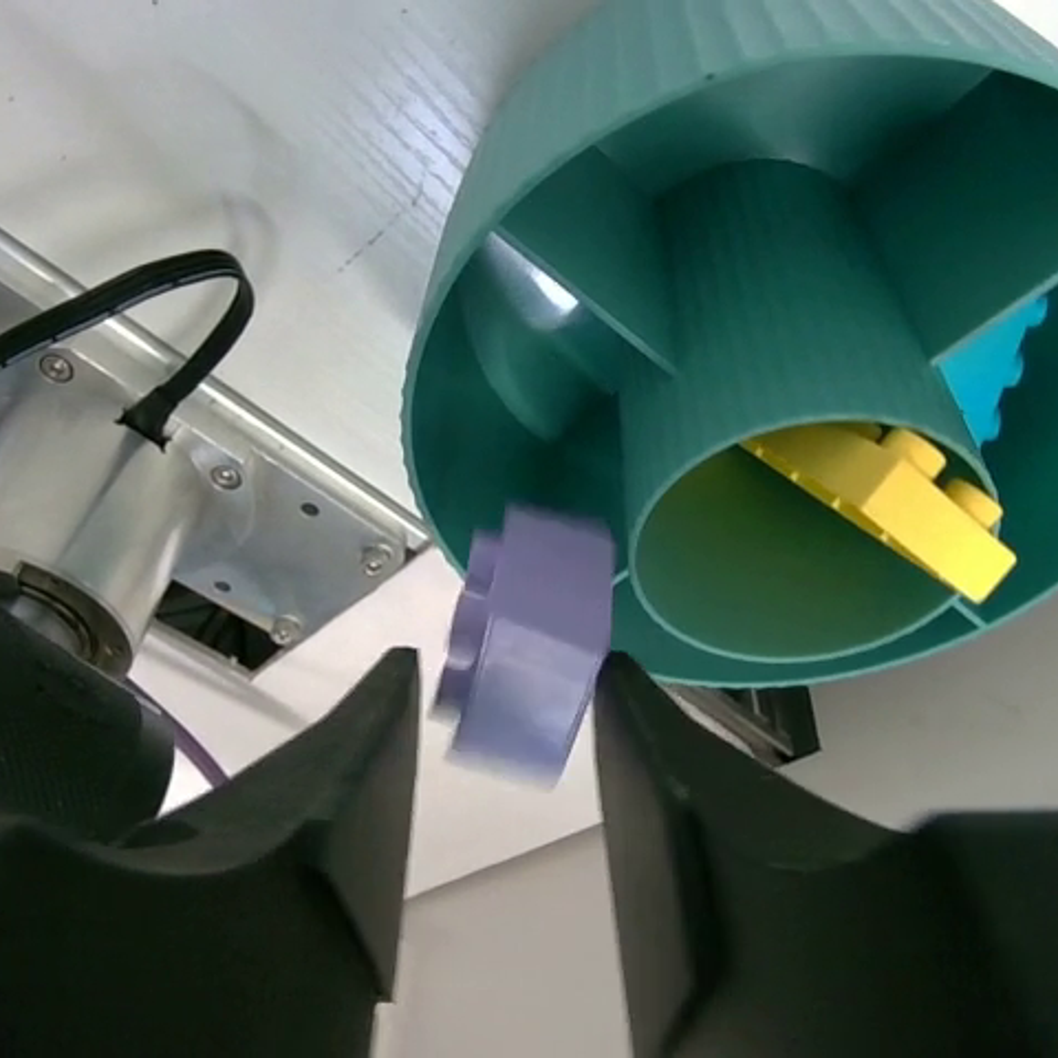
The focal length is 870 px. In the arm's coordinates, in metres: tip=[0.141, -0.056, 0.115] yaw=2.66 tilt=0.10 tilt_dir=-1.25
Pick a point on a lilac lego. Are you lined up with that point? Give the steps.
Lilac lego: at (516, 651)
Where the gripper would land: (504, 666)
Error right in the picture ≈ 0.002 m
Error up in the picture ≈ 0.015 m
Picture right, in the arm's axes = (cos(yaw), sin(yaw)) = (cos(2.66), sin(2.66)) = (-0.886, 0.463)
Picture up, in the arm's axes = (-sin(yaw), cos(yaw)) = (-0.463, -0.886)
Move = error right × picture right + error up × picture up = 0.002 × (-0.886, 0.463) + 0.015 × (-0.463, -0.886) = (-0.009, -0.012) m
Target = tip + move = (0.141, -0.056) + (-0.009, -0.012) = (0.132, -0.068) m
Distance to move = √((-0.009)² + (-0.012)²) = 0.015 m
Lined up (within 0.02 m)? 0.015 < 0.02, so yes
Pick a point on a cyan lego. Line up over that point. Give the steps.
Cyan lego: at (990, 375)
Where the gripper would land: (504, 666)
Error right in the picture ≈ 0.101 m
Error up in the picture ≈ 0.011 m
Picture right, in the arm's axes = (cos(yaw), sin(yaw)) = (cos(2.66), sin(2.66)) = (-0.886, 0.463)
Picture up, in the arm's axes = (-sin(yaw), cos(yaw)) = (-0.463, -0.886)
Move = error right × picture right + error up × picture up = 0.101 × (-0.886, 0.463) + 0.011 × (-0.463, -0.886) = (-0.095, 0.037) m
Target = tip + move = (0.141, -0.056) + (-0.095, 0.037) = (0.046, -0.019) m
Distance to move = √((-0.095)² + 0.037²) = 0.102 m
Lined up before moving (within 0.02 m)? 0.102 ≥ 0.02, so no
